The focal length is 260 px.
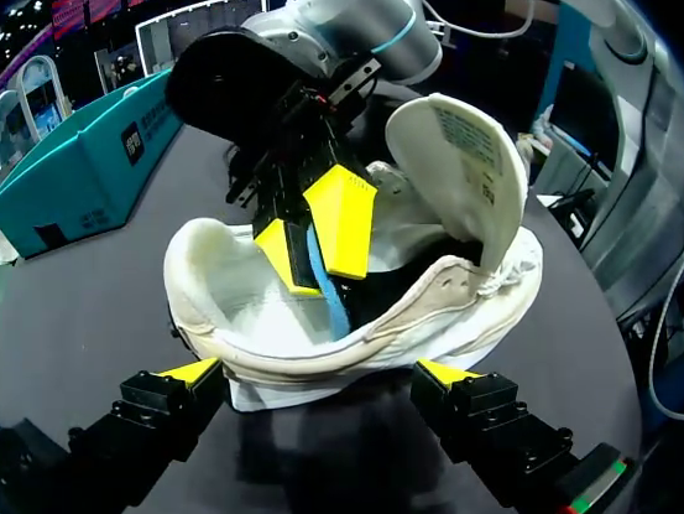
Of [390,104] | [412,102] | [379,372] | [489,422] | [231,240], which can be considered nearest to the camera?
[489,422]

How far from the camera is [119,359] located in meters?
0.152

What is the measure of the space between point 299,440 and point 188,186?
323 mm

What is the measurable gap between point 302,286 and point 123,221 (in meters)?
0.307

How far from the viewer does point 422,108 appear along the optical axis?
94 mm

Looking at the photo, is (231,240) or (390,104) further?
(390,104)

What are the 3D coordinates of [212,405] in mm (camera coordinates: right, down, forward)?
(-50, 57, 80)

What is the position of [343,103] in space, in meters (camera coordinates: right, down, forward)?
(0.002, -0.086, 0.129)

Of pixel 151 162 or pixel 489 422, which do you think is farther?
pixel 151 162

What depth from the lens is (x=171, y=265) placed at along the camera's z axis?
0.084 metres

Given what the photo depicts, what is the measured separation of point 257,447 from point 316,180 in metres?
0.164

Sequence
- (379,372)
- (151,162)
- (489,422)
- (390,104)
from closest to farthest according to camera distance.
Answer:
(489,422), (379,372), (151,162), (390,104)

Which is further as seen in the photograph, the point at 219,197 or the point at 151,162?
the point at 151,162

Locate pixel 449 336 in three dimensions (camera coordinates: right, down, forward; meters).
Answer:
(0.060, 0.043, 0.133)

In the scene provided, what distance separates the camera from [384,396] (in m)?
0.161

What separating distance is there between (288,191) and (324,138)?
3.1 cm

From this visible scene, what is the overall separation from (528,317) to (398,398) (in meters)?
0.155

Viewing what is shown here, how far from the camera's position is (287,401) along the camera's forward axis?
0.142 m

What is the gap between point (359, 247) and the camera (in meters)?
0.099

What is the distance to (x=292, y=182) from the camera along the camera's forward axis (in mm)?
127

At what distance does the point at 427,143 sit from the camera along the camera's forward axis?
0.347ft

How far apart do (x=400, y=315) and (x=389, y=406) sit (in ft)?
0.325

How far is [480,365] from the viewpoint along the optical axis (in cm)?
17.5
